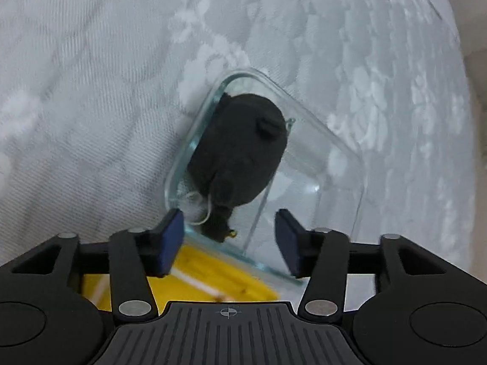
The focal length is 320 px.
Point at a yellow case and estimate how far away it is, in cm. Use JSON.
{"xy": [210, 284], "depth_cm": 23.2}
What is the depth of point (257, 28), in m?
0.327
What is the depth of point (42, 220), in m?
0.184
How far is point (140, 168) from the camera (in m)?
0.232
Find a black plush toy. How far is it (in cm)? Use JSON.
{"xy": [240, 153], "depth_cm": 21.2}
